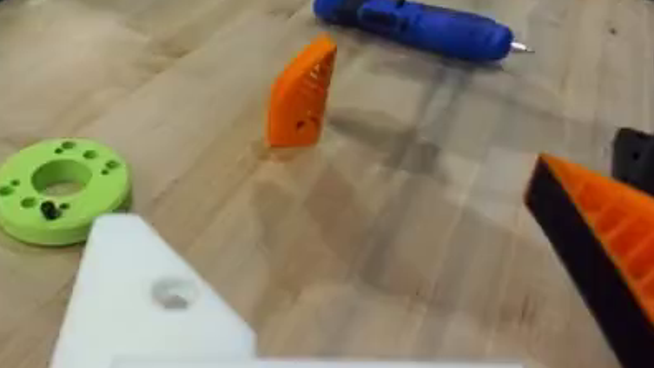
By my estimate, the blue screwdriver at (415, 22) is 0.615 m from the camera.
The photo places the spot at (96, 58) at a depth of 0.526 m.
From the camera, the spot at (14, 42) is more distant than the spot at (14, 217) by 0.184 m.
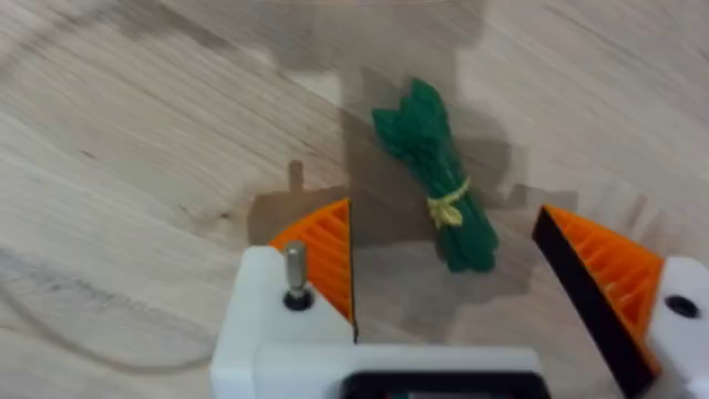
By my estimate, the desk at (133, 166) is 0.193 m from the camera.
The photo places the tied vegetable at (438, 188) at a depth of 0.193 m.
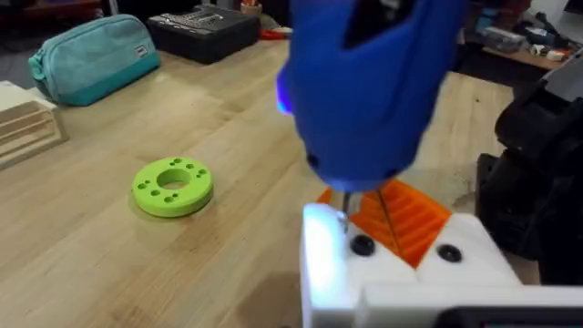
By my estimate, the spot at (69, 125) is 0.481 m from the camera.
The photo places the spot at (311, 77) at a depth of 0.092 m.
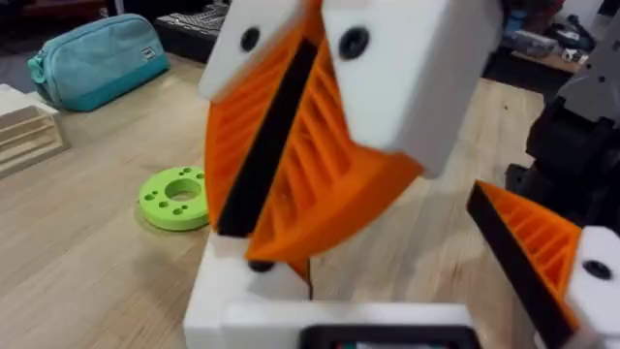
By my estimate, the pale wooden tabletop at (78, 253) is 0.329 m from the camera.
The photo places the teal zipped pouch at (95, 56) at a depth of 0.525 m.
